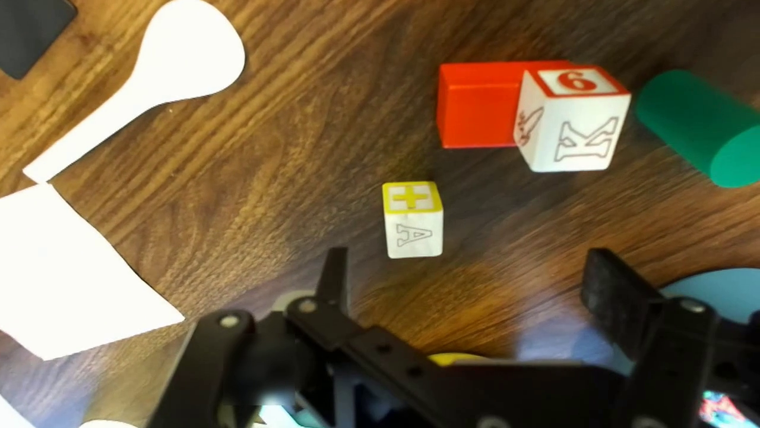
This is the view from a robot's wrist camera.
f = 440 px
1. If we want the green cylinder at (700, 120) and the white-and-red lettered cube at (573, 98) less likely to touch, which way should the green cylinder at (700, 120) be nudged sideways in the picture, right or left?
Right
2. Would a block dropped immediately to the image-left of the white-and-red lettered cube at (573, 98) crowd the space between the white-and-red lettered cube at (573, 98) and the green cylinder at (700, 120)?
No
